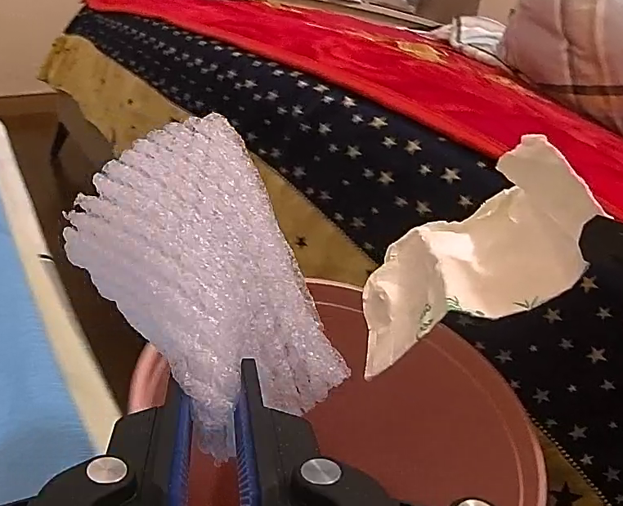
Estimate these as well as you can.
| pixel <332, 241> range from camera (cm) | 43 |
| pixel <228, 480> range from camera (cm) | 42 |
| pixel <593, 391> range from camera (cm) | 28 |
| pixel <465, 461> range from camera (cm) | 33 |
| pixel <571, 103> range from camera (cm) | 72 |
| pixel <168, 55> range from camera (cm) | 61 |
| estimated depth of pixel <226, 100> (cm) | 52 |
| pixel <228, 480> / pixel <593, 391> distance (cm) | 32 |
